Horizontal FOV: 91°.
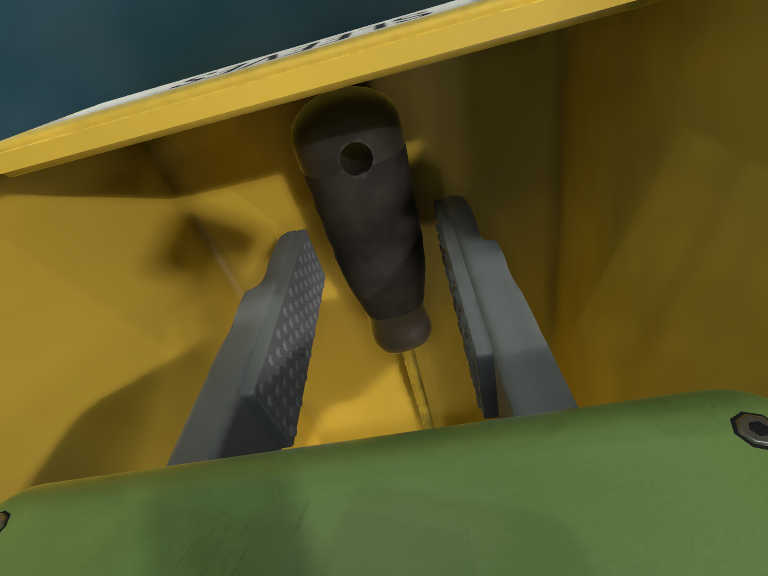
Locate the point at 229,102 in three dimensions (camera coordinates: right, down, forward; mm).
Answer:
(-25, -30, 62)

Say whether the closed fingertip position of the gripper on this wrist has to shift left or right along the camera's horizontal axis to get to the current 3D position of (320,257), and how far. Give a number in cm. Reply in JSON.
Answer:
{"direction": "left", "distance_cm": 2.3}

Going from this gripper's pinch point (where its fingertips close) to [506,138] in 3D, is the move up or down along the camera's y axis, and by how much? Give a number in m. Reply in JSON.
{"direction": "up", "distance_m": 0.027}

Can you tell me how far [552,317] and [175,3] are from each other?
18.2 centimetres

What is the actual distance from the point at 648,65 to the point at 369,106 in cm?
6.2

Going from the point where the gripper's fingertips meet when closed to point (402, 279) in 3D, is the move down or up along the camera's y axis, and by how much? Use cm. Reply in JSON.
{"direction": "down", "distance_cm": 2.1}

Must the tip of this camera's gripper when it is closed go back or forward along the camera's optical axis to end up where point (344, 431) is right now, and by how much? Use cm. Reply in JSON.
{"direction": "forward", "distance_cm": 9.1}

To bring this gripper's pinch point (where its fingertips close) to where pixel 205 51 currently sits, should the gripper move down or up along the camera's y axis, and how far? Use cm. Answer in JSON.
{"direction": "up", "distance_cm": 4.9}

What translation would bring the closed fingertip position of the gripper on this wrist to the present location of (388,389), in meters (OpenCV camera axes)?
(0.006, 0.080, 0.066)

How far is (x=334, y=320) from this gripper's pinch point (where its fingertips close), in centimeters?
5.6

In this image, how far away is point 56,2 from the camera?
0.108m

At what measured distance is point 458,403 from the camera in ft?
0.719

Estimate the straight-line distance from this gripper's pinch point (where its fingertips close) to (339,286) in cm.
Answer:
3.6

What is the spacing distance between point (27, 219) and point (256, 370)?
0.208 feet

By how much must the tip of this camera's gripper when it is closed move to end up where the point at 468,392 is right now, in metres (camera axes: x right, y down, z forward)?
(0.051, 0.083, 0.069)

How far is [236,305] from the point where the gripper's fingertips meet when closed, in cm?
7.2

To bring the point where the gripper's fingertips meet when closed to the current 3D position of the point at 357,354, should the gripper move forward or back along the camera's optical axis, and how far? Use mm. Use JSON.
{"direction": "forward", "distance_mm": 49}

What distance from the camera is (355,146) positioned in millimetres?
120

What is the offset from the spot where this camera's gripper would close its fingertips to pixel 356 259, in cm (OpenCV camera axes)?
(-0.6, 1.4, -2.2)

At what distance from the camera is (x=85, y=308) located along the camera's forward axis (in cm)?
9.6
